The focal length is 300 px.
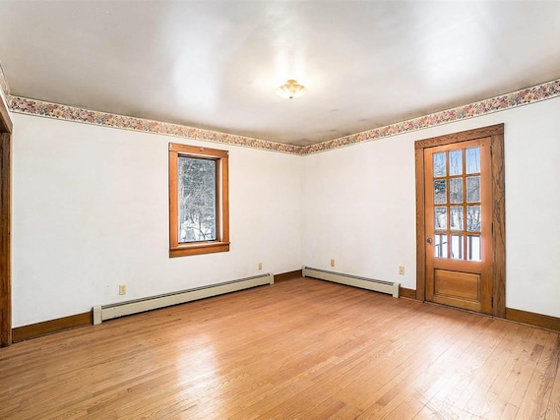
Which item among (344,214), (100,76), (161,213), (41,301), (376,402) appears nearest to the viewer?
(376,402)

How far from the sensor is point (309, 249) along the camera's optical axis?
5852 millimetres

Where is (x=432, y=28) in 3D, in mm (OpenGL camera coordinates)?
(1055, 1257, -2057)

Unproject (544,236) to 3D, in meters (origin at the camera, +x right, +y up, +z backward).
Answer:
(2.76, -0.28, -3.06)

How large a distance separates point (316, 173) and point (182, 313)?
10.8ft

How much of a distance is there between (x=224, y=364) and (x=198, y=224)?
2.59m

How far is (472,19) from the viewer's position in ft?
6.41

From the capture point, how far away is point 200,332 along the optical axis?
3284 millimetres

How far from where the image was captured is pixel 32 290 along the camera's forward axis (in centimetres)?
336

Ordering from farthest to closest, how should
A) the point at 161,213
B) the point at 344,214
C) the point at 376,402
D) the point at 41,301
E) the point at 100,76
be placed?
1. the point at 344,214
2. the point at 161,213
3. the point at 41,301
4. the point at 100,76
5. the point at 376,402

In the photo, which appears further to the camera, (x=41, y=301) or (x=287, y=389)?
(x=41, y=301)

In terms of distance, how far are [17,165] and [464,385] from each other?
4.58 meters

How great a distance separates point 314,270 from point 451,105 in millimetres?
3447

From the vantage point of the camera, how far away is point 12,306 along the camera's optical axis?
3238 mm

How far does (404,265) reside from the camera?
4.30m

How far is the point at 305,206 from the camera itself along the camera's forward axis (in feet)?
19.5

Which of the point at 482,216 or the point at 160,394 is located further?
the point at 482,216

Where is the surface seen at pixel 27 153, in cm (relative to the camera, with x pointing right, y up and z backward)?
(-268, 60, -335)

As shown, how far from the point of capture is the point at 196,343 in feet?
9.90

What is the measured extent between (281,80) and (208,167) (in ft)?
7.87

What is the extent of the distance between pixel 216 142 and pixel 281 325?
293 centimetres

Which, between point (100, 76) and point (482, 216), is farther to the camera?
point (482, 216)

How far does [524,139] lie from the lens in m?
3.19
